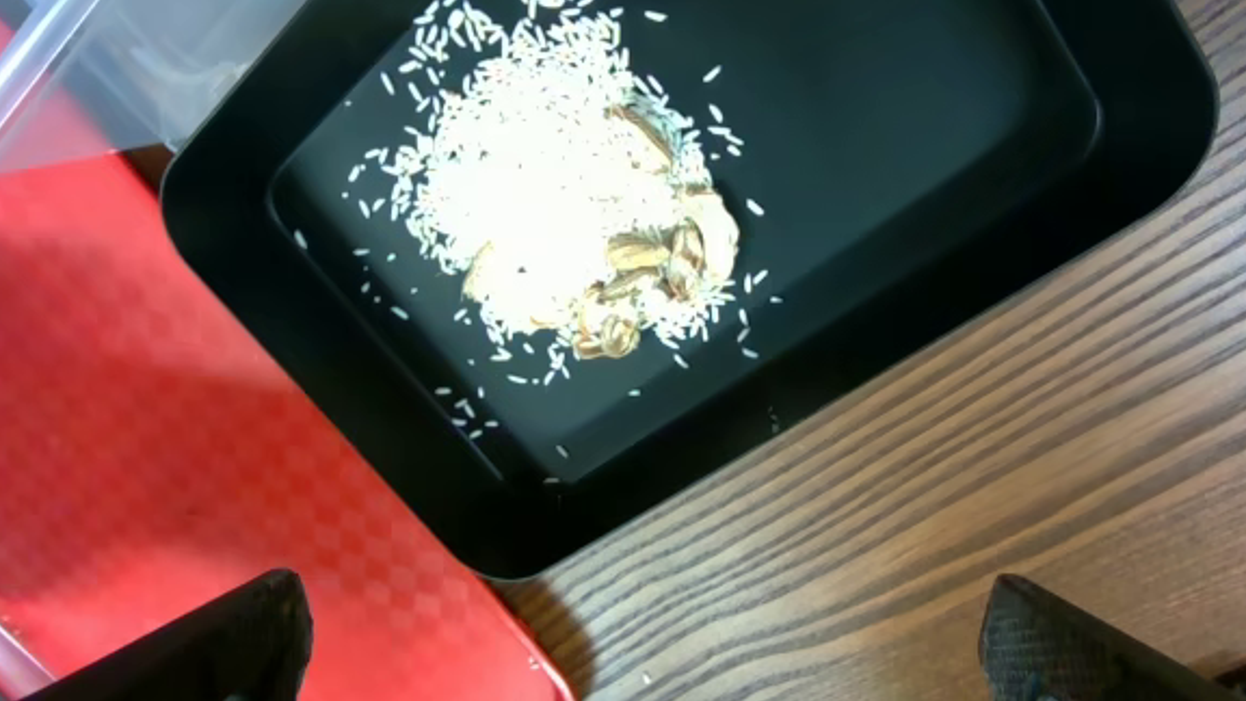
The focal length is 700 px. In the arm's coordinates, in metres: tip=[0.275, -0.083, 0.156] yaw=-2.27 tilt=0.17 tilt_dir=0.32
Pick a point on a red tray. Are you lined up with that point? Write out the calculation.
Red tray: pixel (163, 479)
Going straight down, the gripper lands at: (713, 295)
Error right in the picture ≈ -0.253 m
Error up in the picture ≈ -0.102 m
Picture right, in the arm's axes = (cos(yaw), sin(yaw)) = (cos(-2.27), sin(-2.27)) = (-0.644, -0.765)
Picture up, in the arm's axes = (-sin(yaw), cos(yaw)) = (0.765, -0.644)
Move = error right × picture right + error up × picture up = -0.253 × (-0.644, -0.765) + (-0.102) × (0.765, -0.644) = (0.085, 0.259) m
Goal = tip + move = (0.275, -0.083) + (0.085, 0.259) = (0.360, 0.176) m
Distance to move = √(0.085² + 0.259²) = 0.273 m
Lined up (within 0.02 m)? 0.273 ≥ 0.02, so no
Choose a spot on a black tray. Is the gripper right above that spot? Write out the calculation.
Black tray: pixel (970, 102)
Going straight down, the gripper lands at: (713, 295)
Error right in the picture ≈ 0.077 m
Error up in the picture ≈ 0.064 m
Picture right, in the arm's axes = (cos(yaw), sin(yaw)) = (cos(-2.27), sin(-2.27)) = (-0.644, -0.765)
Picture up, in the arm's axes = (-sin(yaw), cos(yaw)) = (0.765, -0.644)
Move = error right × picture right + error up × picture up = 0.077 × (-0.644, -0.765) + 0.064 × (0.765, -0.644) = (-0.001, -0.100) m
Goal = tip + move = (0.275, -0.083) + (-0.001, -0.100) = (0.274, -0.183) m
Distance to move = √((-0.001)² + (-0.100)²) = 0.100 m
Lined up (within 0.02 m)? 0.100 ≥ 0.02, so no
